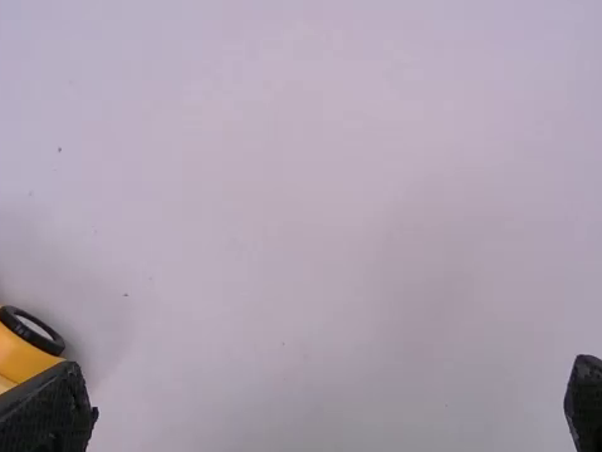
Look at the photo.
From the camera, how far is the surface at (231,112)? Report lengths in centimeters. Answer: 22.7 cm
the surface at (400,126) further than 50 cm from cam Answer: No
Between the surface at (519,97) and the surface at (549,327), which is at greater depth? Answer: The surface at (519,97)
How far is the surface at (378,221) from where the picture was taken? Report lengths in centimeters. Answer: 20.9 cm
Depth reading at the surface at (151,245)? Report lengths in centimeters. Answer: 20.7 cm
the depth at the surface at (270,98)? Report lengths in centimeters. Answer: 22.9 cm
Work out how far the surface at (151,245) is from the surface at (378,221). Report lengths in centimeters. Answer: 9.5 cm
